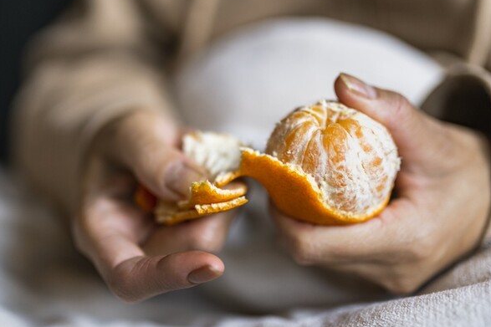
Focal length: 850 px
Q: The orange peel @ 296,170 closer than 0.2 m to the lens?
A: Nope.
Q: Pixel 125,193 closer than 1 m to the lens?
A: Yep.
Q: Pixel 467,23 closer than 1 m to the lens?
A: Yep.
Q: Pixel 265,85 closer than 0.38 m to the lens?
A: Nope.
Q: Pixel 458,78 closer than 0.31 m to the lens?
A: Nope.
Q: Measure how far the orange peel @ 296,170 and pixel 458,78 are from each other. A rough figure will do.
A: Approx. 14 cm.
